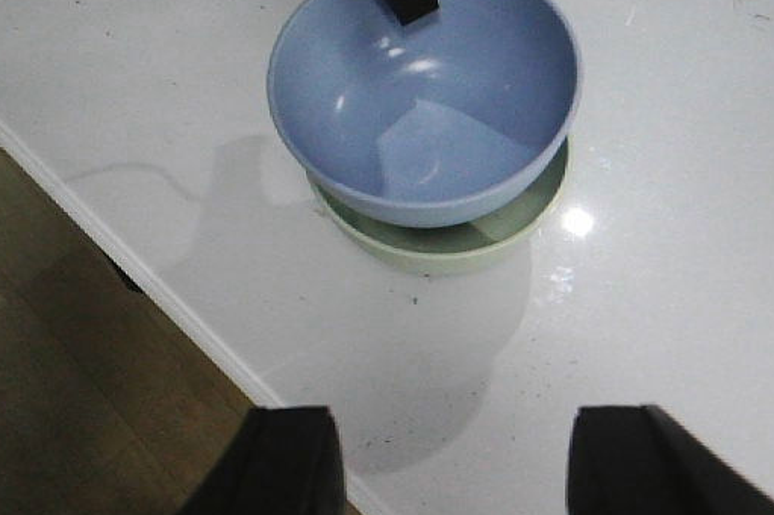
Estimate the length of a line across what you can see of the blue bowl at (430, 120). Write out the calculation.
Physical span ≈ 13.4 cm
Edges: (283, 136), (576, 49)
Span in pixels = √((576 − 283)² + (136 − 49)²) = 306 px
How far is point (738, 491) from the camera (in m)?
0.087
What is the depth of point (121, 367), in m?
1.122
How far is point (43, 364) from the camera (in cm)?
112.2
